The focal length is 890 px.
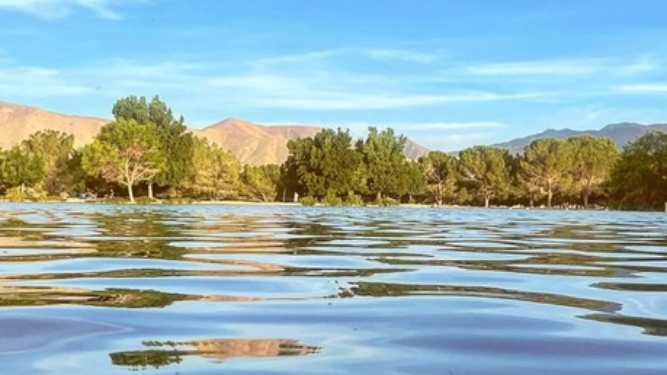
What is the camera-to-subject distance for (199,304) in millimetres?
4940

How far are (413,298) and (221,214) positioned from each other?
27.2m

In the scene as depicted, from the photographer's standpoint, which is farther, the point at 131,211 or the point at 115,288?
the point at 131,211

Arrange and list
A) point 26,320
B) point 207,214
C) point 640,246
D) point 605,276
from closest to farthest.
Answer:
point 26,320
point 605,276
point 640,246
point 207,214

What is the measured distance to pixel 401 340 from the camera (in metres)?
3.75

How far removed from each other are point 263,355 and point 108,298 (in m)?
2.07

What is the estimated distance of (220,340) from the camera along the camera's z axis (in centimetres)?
369

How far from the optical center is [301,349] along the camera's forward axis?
3.48m

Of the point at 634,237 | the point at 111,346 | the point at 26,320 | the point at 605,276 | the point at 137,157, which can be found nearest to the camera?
the point at 111,346

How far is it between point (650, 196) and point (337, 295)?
7645 centimetres

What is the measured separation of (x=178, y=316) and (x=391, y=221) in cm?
2017

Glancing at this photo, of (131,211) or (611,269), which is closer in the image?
(611,269)

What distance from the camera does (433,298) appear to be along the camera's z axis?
209 inches

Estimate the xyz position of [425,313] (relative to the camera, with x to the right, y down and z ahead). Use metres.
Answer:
(0.48, 0.65, 4.63)

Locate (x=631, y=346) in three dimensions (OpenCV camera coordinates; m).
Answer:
(1.20, 0.64, 3.53)

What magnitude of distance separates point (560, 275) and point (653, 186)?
243 feet

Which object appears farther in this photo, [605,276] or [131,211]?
[131,211]

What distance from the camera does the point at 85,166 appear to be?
77104 mm

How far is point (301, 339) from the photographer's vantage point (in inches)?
147

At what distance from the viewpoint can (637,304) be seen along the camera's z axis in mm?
5046

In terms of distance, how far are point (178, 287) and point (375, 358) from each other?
2.82 metres

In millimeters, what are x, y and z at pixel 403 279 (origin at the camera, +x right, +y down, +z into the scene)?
(518, 684, 6611)

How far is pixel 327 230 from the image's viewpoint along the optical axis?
16.9 meters
